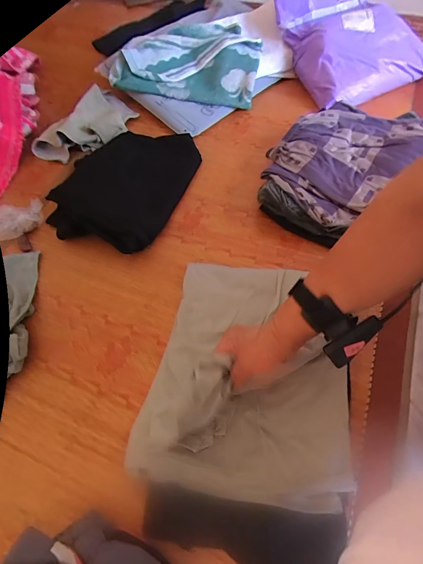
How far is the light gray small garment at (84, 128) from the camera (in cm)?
79.2
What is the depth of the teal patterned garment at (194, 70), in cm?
85.7
